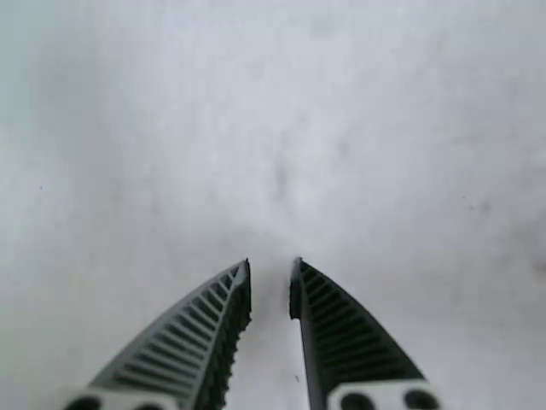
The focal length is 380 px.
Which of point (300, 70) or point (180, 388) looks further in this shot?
point (300, 70)

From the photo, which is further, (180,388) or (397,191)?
(397,191)

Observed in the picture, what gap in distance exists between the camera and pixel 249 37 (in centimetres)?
16.5

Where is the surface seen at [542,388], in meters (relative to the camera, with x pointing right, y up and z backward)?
(0.096, -0.065, -0.136)

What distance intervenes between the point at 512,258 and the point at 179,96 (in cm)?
14.7

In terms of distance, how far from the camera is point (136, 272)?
16.8 cm

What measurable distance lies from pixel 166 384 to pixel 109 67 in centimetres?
14.6

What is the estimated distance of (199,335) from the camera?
0.311 feet

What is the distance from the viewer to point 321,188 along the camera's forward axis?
0.16 m

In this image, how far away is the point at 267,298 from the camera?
6.21 inches

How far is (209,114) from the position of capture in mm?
165

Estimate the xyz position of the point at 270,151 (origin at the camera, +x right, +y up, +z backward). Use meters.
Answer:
(-0.001, 0.022, -0.160)

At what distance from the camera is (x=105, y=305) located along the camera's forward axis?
0.558 feet

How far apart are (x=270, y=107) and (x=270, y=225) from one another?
50mm

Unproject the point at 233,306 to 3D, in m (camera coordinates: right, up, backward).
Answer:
(-0.011, -0.028, -0.108)

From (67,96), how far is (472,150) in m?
0.17

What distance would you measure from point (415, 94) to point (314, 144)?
4.4cm

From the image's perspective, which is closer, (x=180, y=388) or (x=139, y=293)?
(x=180, y=388)

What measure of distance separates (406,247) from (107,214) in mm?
127

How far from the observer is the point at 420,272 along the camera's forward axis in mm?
147

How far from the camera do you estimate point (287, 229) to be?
15.7 centimetres
